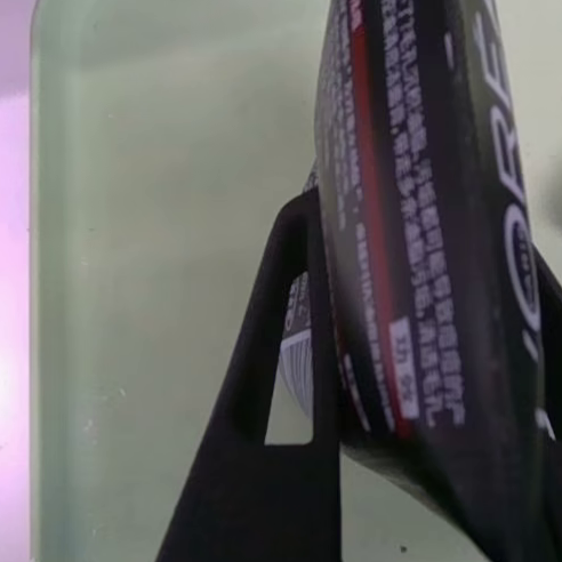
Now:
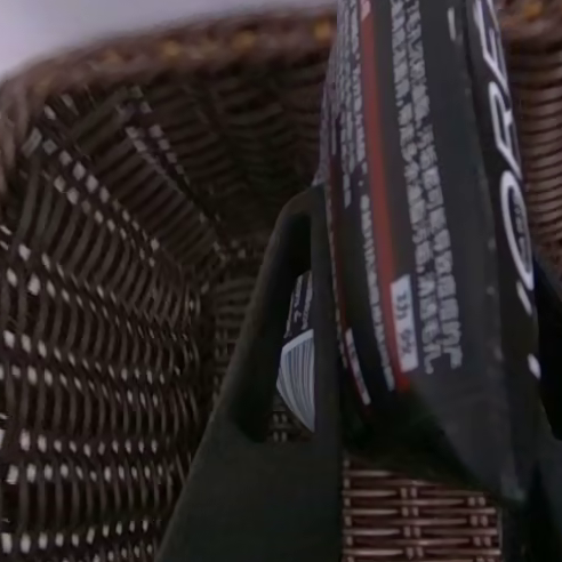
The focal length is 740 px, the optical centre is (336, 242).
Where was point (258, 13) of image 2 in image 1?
out of view
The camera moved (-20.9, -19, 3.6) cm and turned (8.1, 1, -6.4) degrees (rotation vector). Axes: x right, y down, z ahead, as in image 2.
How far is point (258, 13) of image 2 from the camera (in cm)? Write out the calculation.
Match in image 1: out of view, so can't triangulate
Depth by eye ≈ 19.0 cm
